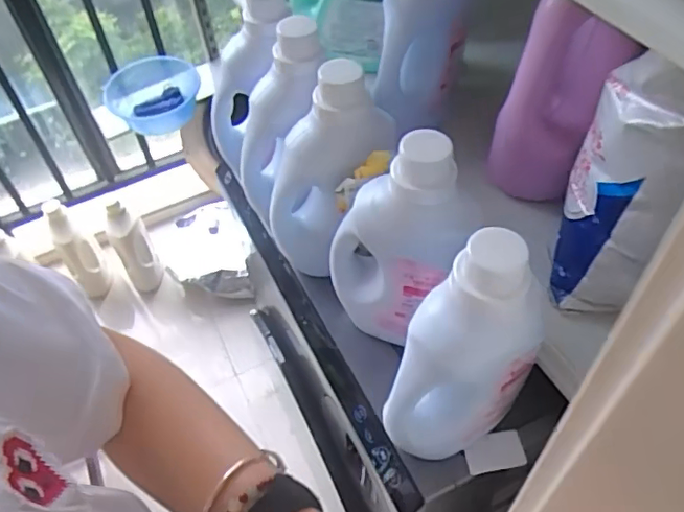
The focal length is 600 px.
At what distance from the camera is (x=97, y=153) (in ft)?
6.640

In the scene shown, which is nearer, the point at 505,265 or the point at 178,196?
the point at 505,265

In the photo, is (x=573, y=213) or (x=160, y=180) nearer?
(x=573, y=213)

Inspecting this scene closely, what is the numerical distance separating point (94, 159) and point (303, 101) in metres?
1.668

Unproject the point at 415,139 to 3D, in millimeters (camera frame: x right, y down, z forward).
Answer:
(65, -104, 532)

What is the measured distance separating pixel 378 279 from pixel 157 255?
4.483ft

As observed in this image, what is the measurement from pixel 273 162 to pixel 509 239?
15.64 inches

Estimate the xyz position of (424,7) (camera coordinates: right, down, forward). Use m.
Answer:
(0.095, -0.287, 0.692)

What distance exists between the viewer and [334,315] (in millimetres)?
771

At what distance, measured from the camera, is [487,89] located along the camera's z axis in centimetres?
92.2

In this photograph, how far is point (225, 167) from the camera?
2.980 feet

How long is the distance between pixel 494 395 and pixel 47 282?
38.0cm

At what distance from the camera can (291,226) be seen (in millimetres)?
777

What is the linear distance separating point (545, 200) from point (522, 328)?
0.972 ft

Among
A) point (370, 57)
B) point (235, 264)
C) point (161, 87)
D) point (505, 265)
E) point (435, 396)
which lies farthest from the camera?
point (235, 264)

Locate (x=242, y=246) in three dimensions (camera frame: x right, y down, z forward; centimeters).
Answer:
(-31.0, -3.1, 185.6)

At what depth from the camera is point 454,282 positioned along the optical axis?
48.9cm

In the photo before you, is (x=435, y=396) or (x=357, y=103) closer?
(x=435, y=396)

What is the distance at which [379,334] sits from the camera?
0.717 metres

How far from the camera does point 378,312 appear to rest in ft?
2.247

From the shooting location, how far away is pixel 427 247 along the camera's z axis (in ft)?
1.865

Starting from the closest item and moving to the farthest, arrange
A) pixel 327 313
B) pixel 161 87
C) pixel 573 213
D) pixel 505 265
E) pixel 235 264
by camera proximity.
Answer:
1. pixel 505 265
2. pixel 573 213
3. pixel 327 313
4. pixel 161 87
5. pixel 235 264

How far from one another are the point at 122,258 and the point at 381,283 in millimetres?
1418
